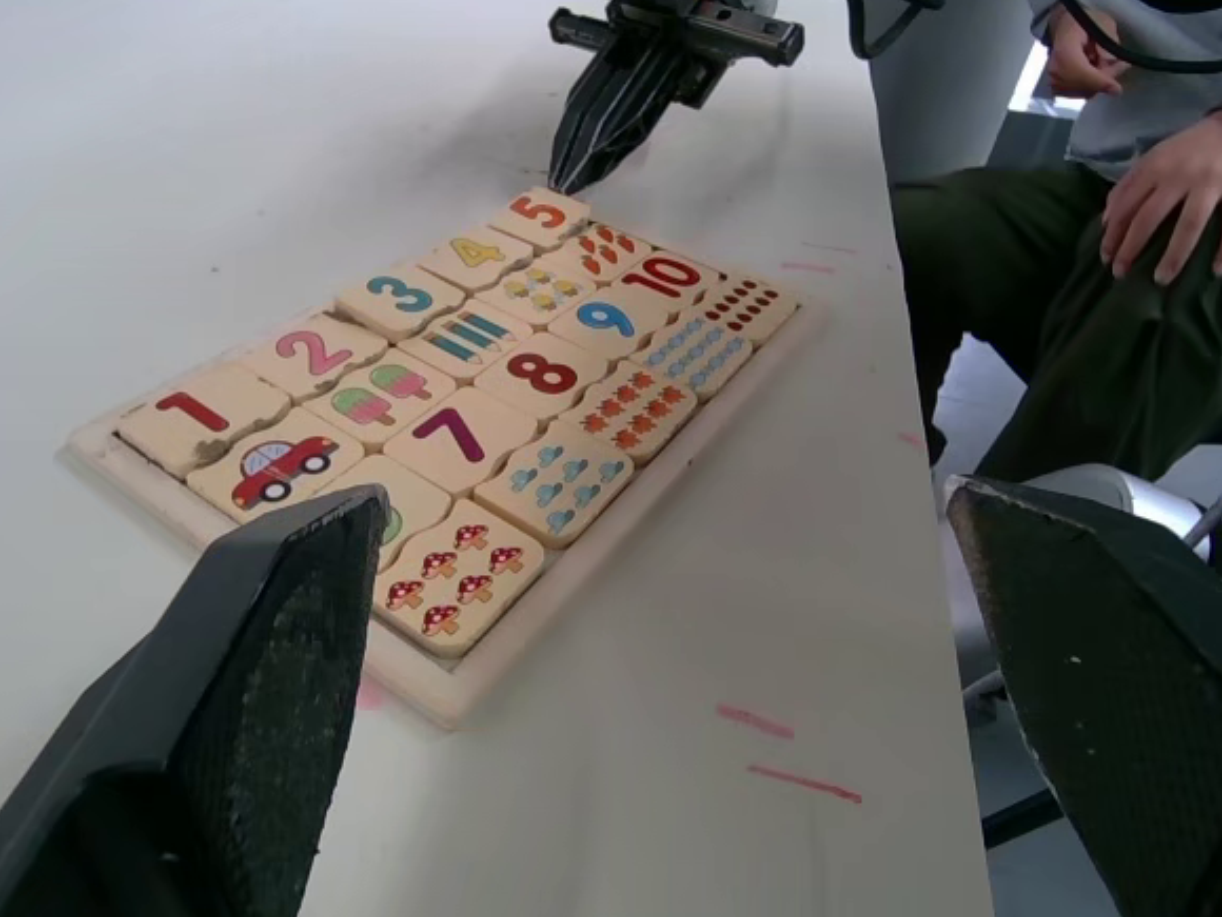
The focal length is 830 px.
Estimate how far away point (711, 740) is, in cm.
16.8
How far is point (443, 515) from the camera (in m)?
0.20
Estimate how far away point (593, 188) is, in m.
0.35
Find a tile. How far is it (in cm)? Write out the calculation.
Location: (220, 403)
Endpoints: (144, 452), (264, 382)
Apparent span = sqrt((264 - 144)^2 + (452 - 382)^2) = 139 px
True span: about 3.6 cm
Depth = focal length * true span / apparent span = 830 * 3.6 / 139 = 21.5 cm
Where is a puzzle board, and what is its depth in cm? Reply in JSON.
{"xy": [523, 397], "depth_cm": 23.6}
